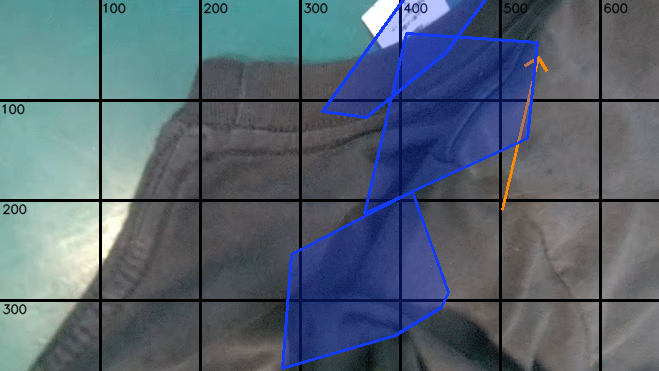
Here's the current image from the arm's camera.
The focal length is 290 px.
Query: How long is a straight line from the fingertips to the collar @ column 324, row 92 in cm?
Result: 7.8
